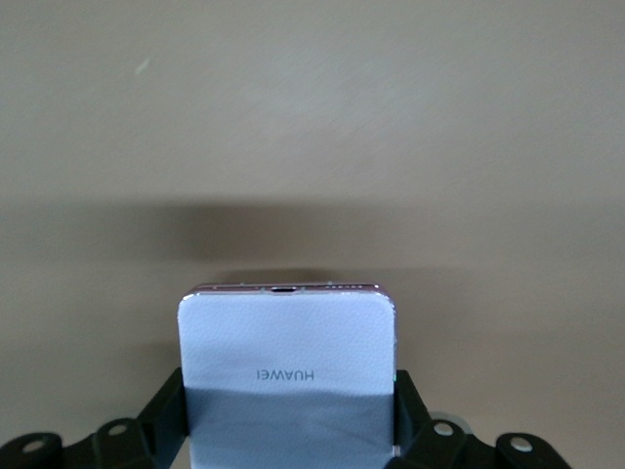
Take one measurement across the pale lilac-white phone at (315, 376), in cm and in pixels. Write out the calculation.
Real span ~ 7.1 cm
Endpoints: (184, 376), (394, 376)
Span in the image = 394 - 184 = 210 px
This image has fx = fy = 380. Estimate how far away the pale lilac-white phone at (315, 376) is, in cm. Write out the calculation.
Depth = focal length * real span / span in the image = 380 * 7.1 / 210 = 12.8 cm
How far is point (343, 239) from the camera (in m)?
0.189
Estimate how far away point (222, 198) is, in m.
0.180
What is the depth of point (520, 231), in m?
0.196
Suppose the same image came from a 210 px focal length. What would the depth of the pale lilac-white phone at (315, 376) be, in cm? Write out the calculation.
Depth = focal length * real span / span in the image = 210 * 7.1 / 210 = 7.1 cm
